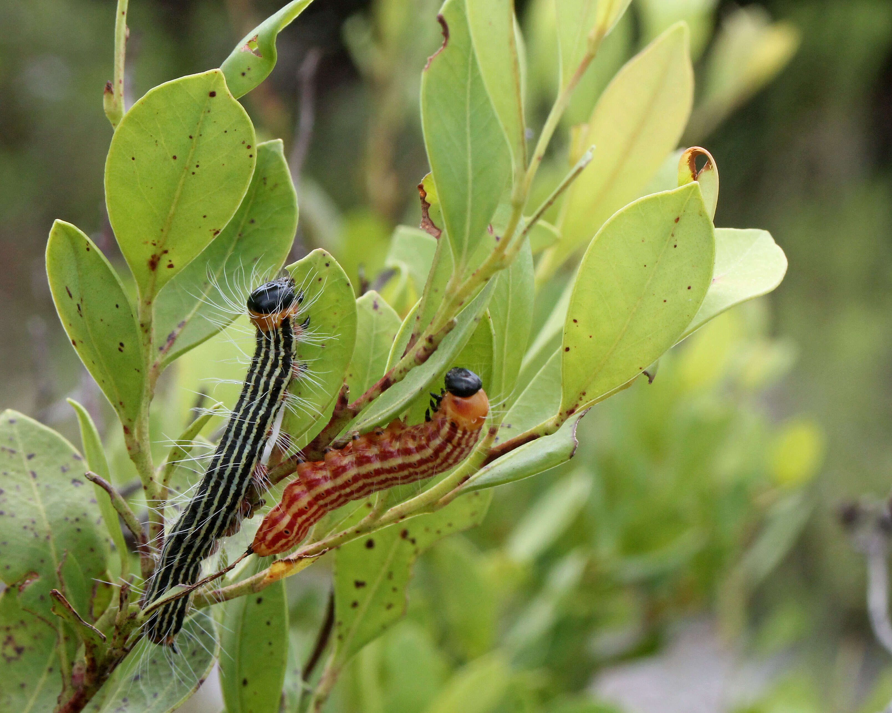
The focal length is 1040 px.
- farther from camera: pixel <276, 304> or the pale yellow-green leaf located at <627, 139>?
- The pale yellow-green leaf located at <627, 139>
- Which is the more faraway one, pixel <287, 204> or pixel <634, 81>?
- Pixel <634, 81>
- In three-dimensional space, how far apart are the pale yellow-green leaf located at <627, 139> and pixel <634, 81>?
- Approximately 7 mm
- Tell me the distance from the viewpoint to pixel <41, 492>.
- Approximately 111 mm
